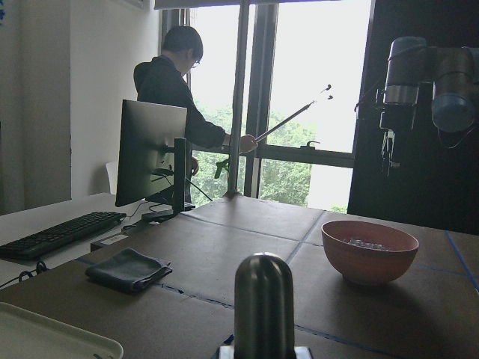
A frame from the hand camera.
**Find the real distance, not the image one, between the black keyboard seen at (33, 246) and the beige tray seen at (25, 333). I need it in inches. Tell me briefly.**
Around 22 inches, point to point.

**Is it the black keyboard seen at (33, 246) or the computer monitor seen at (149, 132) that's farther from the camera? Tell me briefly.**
The computer monitor, I'd say.

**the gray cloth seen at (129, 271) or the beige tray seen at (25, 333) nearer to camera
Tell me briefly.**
The nearer one is the beige tray.

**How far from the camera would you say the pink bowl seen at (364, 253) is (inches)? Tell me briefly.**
Somewhere near 26 inches.

